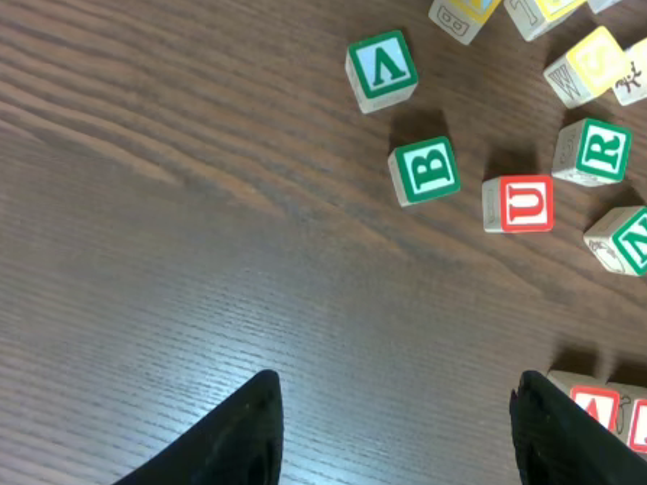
the block near <627, 239> lateral side: right
the wooden cube near <517, 204> side relative to gripper (left/right): right
measured depth of the wooden cube near <517, 204>: 25.4 cm
